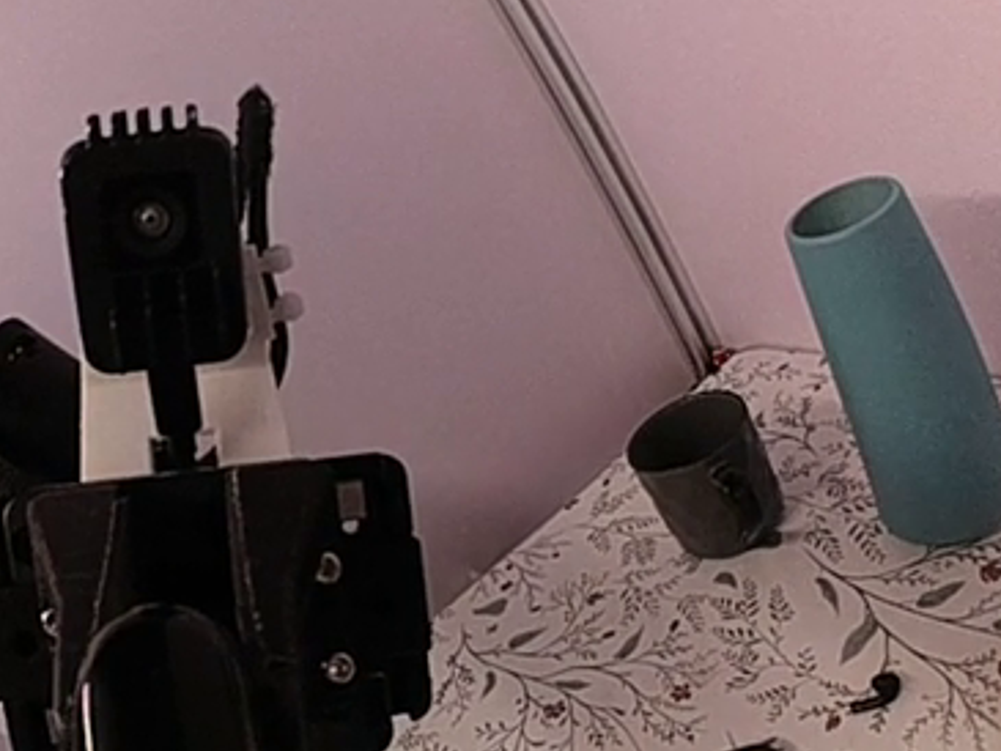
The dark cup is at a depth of 23.6in.
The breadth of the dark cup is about 3.1in.
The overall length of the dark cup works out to 4.6in.
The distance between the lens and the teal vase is 17.7in.
